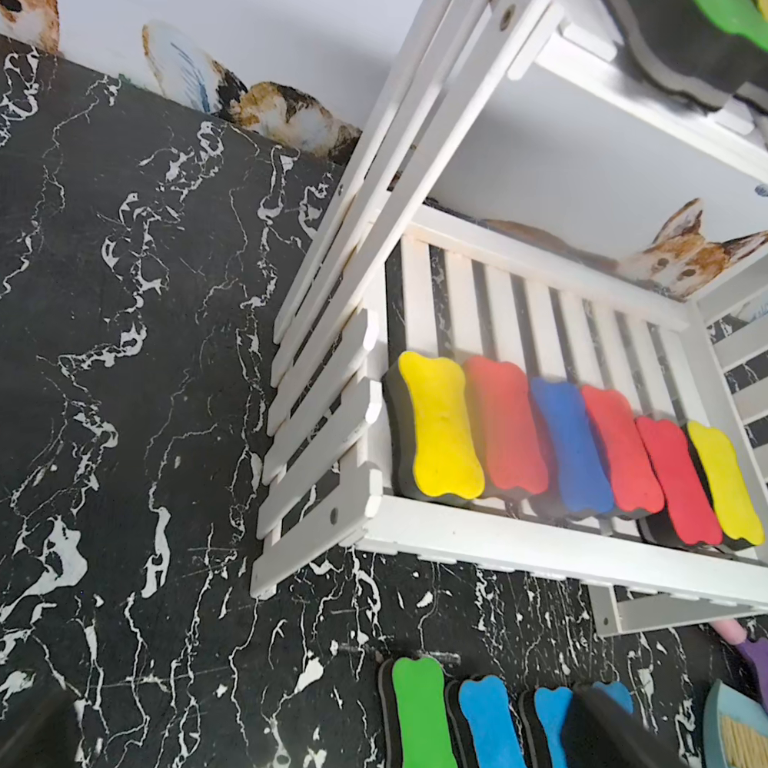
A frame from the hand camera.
Q: Is the blue eraser at (582,494) positioned less than 40 centimeters from the arm's fingertips?
a) Yes
b) No
A: a) Yes
Q: Do I correct left or right to get aligned with the yellow eraser at (741,526)?
a) right
b) left
A: a) right
Q: Suppose you drive the end effector forward by 10 centimeters. Would you still come up short of the yellow eraser at (741,526)?
a) Yes
b) No
A: a) Yes
